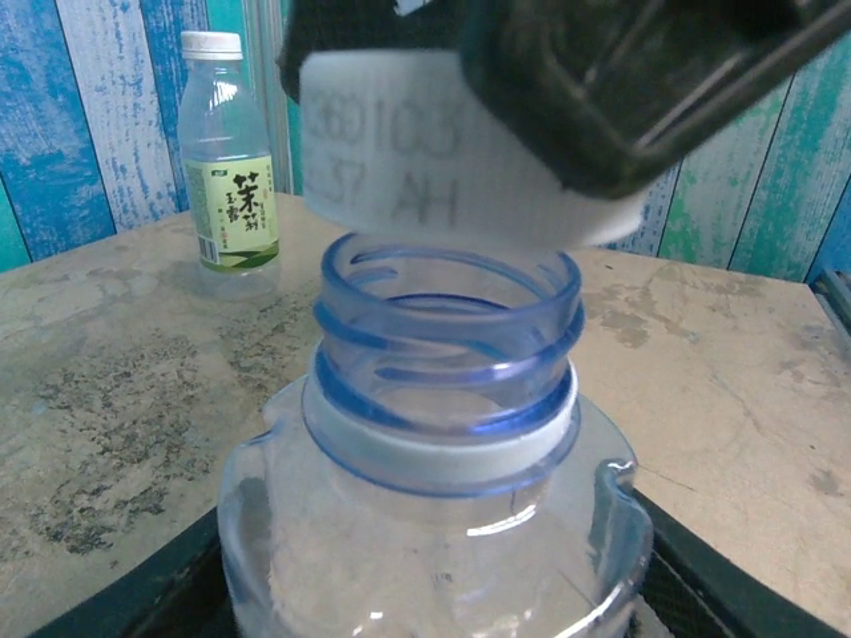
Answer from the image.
Query: how far is the bottle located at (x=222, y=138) from the camera along each axis (x right, y down, z forward)? give three numbers in cm.
Result: -15.0, -13.2, 37.7
